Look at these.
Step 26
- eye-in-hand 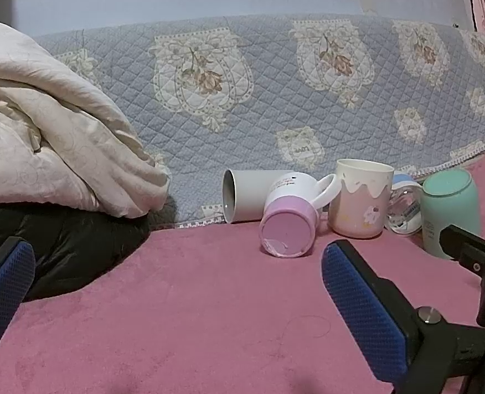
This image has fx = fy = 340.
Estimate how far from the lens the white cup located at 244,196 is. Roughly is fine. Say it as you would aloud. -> forty-seven centimetres
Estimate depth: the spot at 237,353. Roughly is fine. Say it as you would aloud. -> twenty-three centimetres
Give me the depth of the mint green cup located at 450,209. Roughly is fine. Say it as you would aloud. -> thirty-six centimetres
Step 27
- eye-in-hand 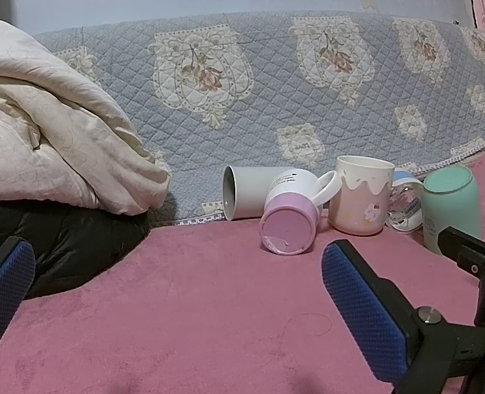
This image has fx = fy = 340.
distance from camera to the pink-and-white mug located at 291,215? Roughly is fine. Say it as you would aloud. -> thirty-seven centimetres
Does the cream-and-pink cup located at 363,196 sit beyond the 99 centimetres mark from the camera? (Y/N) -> N
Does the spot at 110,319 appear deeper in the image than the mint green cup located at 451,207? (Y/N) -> N
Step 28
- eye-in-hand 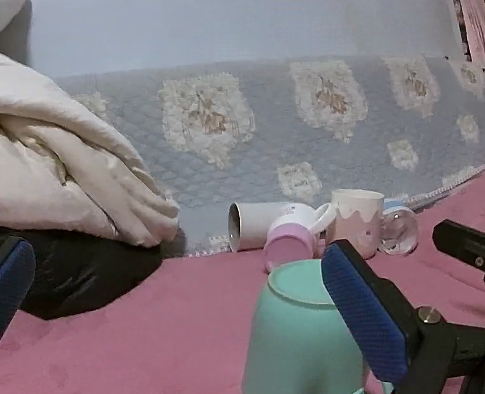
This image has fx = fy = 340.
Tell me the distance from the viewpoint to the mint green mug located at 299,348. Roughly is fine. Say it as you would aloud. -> eighteen centimetres
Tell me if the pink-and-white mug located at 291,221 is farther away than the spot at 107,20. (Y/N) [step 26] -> N
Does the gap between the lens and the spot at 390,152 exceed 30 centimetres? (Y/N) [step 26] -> Y
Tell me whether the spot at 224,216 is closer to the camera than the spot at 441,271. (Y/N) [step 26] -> N
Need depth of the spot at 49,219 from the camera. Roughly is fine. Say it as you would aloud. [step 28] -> thirty-one centimetres
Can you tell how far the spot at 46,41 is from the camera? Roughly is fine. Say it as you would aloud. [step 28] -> sixty-five centimetres
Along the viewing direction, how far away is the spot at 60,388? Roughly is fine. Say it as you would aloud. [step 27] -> eighteen centimetres
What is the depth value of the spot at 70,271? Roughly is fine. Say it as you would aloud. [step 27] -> thirty centimetres
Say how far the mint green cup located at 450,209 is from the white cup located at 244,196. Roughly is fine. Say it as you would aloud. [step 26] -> twenty-eight centimetres
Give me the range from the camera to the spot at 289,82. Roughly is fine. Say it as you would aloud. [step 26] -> sixty-five centimetres
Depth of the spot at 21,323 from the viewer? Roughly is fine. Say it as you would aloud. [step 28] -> twenty-nine centimetres
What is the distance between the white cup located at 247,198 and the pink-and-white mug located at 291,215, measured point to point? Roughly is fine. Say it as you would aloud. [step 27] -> eleven centimetres
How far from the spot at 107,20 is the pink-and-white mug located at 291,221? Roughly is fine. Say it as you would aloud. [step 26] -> fifty-eight centimetres
